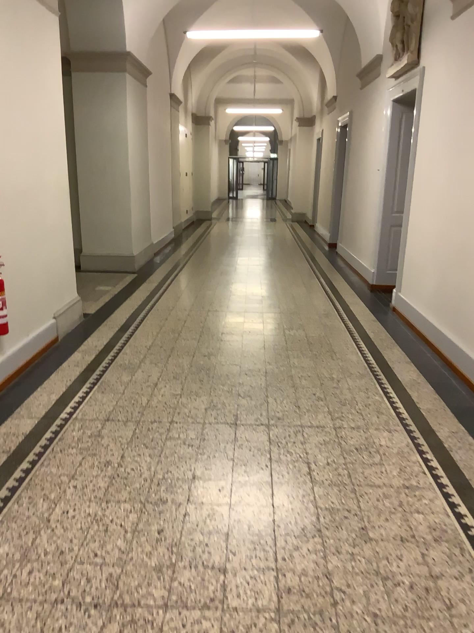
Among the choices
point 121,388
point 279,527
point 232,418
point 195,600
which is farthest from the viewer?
point 121,388

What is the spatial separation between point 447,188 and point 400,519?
3197mm

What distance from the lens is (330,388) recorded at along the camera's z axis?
12.4 ft

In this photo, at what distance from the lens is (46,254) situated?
443cm

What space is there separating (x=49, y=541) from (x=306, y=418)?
1.68 m

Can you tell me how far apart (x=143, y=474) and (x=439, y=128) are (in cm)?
387

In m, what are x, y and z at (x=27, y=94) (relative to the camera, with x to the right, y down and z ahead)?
(-1.60, -1.65, 4.03)

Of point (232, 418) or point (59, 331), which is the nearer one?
point (232, 418)

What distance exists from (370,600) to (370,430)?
52.7 inches

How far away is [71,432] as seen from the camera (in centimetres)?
306

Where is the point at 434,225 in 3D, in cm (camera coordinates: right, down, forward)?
(181, -77, 478)

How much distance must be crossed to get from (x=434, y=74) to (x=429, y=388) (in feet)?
9.17

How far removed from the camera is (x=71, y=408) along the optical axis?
11.0 feet

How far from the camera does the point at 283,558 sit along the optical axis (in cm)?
211

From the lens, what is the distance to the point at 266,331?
4.97 m

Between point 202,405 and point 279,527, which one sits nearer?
point 279,527

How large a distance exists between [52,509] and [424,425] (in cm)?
217

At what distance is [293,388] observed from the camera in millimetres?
3758

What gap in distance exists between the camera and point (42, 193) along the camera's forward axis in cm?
430

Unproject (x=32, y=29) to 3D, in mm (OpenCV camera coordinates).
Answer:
(-1602, -2195, 4133)

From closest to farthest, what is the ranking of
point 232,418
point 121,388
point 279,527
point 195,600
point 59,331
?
1. point 195,600
2. point 279,527
3. point 232,418
4. point 121,388
5. point 59,331

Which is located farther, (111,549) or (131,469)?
(131,469)

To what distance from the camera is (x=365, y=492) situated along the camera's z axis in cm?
255
